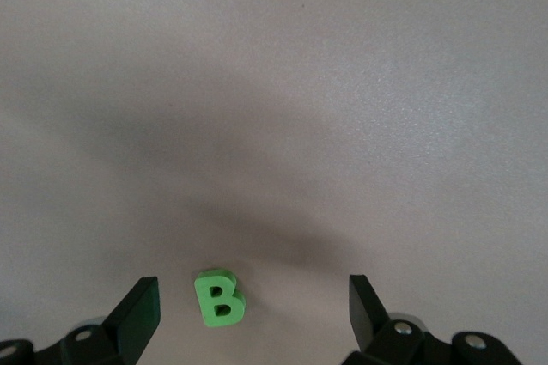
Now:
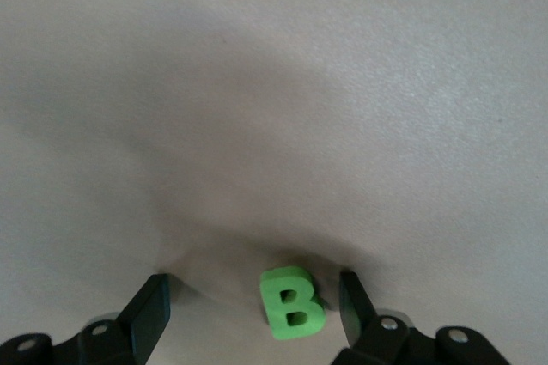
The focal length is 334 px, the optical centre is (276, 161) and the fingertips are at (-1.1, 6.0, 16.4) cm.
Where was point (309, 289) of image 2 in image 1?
[231, 286]
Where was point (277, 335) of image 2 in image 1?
[208, 323]
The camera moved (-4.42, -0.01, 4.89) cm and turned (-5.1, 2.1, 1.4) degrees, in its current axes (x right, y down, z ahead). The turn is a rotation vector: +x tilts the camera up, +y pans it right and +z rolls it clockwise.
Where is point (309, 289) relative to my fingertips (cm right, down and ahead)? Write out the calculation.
Same point in image 1: (231, 286)
Lens distortion: small
Without the rotation = (231, 286) rotated by (5.1, -2.1, -1.4) degrees = (223, 255)
Shift in x = 223 − 309 = -86 px
Pixels from centre = 223 − 276 = -53 px
Depth = (focal length × move right − pixels from centre × move ahead) / shift = (334 × (-4.42) − (-53) × 4.89) / (-86) = (-1476.28 − (-259.17)) / (-86) = -1217.11 / (-86) = 14.2 cm
Right of the camera = (x − centre x) × depth / focal length = (309 − 276) × 14.2 / 334 = 1.4 cm
Down from the camera = (y − centre y) × depth / focal length = (289 − 161) × 14.2 / 334 = 5.4 cm
From the fingertips = (right, down, depth) − fingertips = (1.4, 5.4, 14.2) − (-1.1, 6.0, 16.4) = (2.5, -0.6, -2.2) cm
Between the fingers? maybe
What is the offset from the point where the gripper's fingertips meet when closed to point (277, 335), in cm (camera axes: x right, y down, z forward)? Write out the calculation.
Same point in image 1: (208, 323)
Lens distortion: small
Without the rotation = (208, 323) rotated by (5.1, -2.1, -1.4) degrees = (202, 290)
Shift in x = 202 − 277 = -75 px
Pixels from centre = 202 − 276 = -74 px
Depth = (focal length × move right − pixels from centre × move ahead) / shift = (334 × (-4.42) − (-74) × 4.89) / (-75) = (-1476.28 − (-361.86)) / (-75) = -1114.42 / (-75) = 14.9 cm
Right of the camera = (x − centre x) × depth / focal length = (277 − 276) × 14.9 / 334 = 0.0 cm
Down from the camera = (y − centre y) × depth / focal length = (335 − 161) × 14.9 / 334 = 7.8 cm
From the fingertips = (right, down, depth) − fingertips = (0.0, 7.8, 14.9) − (-1.1, 6.0, 16.4) = (1.1, 1.8, -1.5) cm
Between the fingers? maybe
